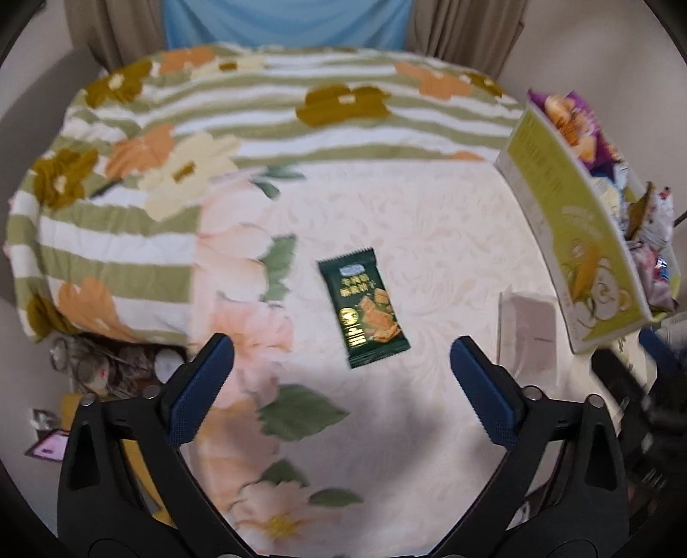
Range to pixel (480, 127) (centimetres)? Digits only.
67.9

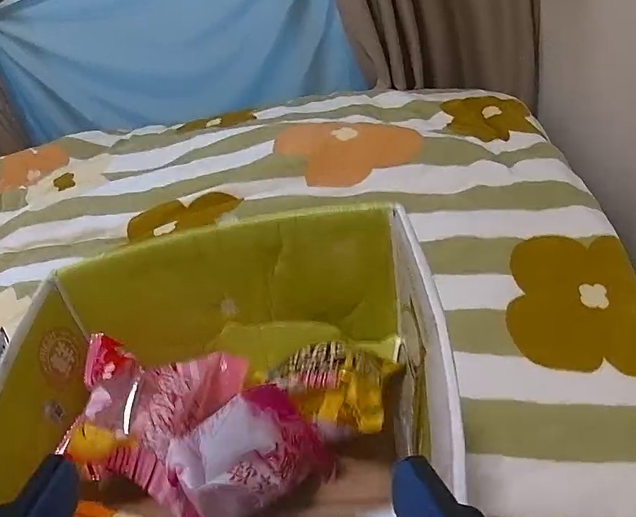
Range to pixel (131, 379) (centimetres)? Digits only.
24.3

